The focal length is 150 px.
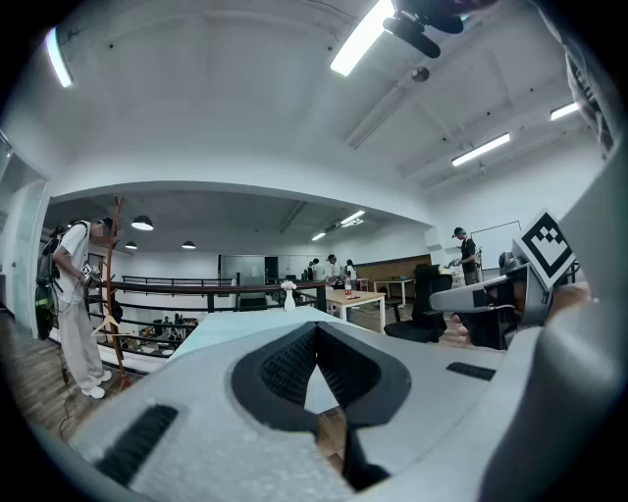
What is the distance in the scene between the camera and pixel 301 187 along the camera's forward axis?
72.15 inches

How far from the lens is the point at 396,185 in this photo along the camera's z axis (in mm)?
2858

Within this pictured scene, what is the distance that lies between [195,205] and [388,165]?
5773 mm

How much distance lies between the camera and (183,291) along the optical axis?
3.774ft

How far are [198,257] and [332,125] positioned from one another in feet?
20.935

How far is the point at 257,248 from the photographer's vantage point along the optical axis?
240.62 inches

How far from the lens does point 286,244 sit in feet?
21.535

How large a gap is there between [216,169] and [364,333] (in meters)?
2.029

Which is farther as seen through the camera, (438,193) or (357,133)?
(438,193)

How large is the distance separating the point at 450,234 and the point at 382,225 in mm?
2470

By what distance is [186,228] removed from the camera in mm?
5070

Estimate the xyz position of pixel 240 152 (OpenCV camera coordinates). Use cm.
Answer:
(-92.3, -125.1, 158.0)

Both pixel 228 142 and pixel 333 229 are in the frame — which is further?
pixel 333 229

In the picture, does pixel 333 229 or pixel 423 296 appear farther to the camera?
pixel 333 229

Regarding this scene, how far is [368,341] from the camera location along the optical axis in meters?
0.076

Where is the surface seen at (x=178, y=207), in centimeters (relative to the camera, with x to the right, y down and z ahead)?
(-460.8, -146.5, 390.9)

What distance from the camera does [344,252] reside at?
621.8cm

